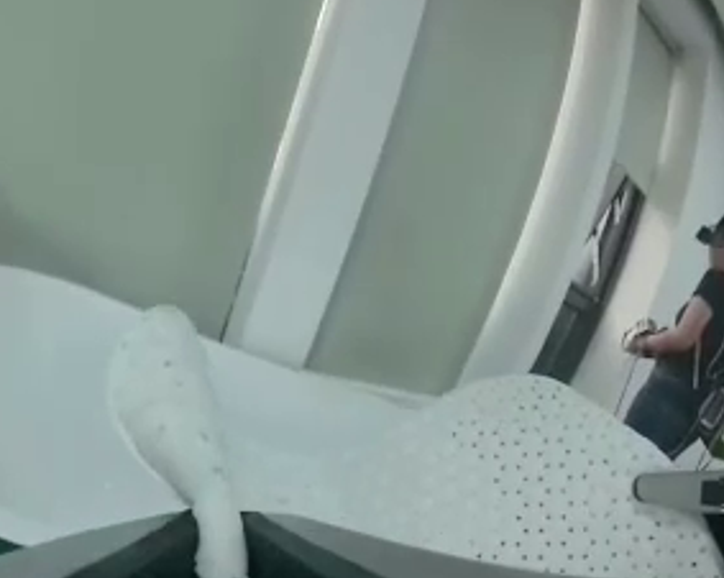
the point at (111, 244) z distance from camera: 896 mm.
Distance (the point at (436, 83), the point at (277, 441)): 1204 mm.
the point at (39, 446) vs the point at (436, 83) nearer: The point at (39, 446).
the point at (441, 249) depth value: 1429 mm.
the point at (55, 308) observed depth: 656 mm.
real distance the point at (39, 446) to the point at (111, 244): 580 mm.
